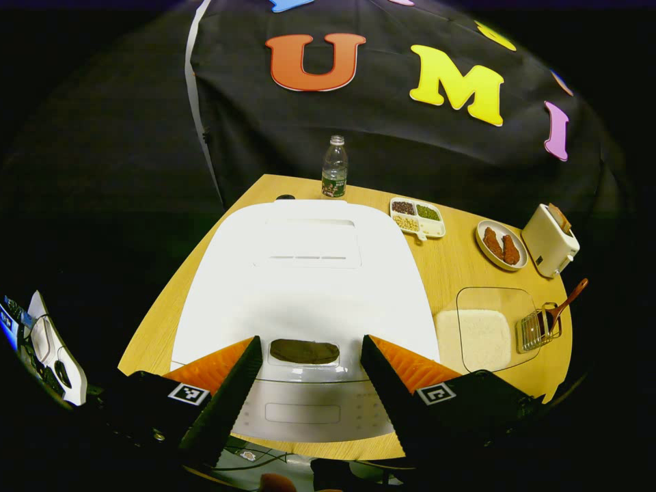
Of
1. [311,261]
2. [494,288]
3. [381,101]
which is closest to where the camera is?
[311,261]

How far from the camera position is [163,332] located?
10.63 inches

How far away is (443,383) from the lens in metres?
0.07

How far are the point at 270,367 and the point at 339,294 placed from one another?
0.296 feet

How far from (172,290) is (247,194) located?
36.5 cm

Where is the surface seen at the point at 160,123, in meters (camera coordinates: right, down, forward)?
(-0.529, -0.455, 0.431)

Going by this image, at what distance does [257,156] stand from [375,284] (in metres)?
0.69

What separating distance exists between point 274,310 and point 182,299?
0.27m

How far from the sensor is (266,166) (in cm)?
71.4

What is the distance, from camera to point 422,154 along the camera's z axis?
60.5 cm

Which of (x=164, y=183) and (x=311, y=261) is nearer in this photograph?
(x=311, y=261)

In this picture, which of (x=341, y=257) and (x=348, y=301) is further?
(x=341, y=257)

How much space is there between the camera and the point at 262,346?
0.15 m

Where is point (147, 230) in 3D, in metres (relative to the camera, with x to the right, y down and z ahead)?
(-0.647, -0.066, 0.583)

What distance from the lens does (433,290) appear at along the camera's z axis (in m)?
0.38

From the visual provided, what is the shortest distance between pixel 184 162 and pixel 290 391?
2.677ft

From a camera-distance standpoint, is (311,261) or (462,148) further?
(462,148)

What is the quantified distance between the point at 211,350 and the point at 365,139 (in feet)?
2.28

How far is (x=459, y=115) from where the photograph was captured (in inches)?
18.27

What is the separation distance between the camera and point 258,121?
22.85 inches

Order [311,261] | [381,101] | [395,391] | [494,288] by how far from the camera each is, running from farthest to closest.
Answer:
[381,101] → [494,288] → [311,261] → [395,391]

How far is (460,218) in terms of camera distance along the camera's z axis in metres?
0.57

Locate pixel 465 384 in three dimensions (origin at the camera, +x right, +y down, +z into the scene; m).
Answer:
(0.063, 0.070, 0.064)
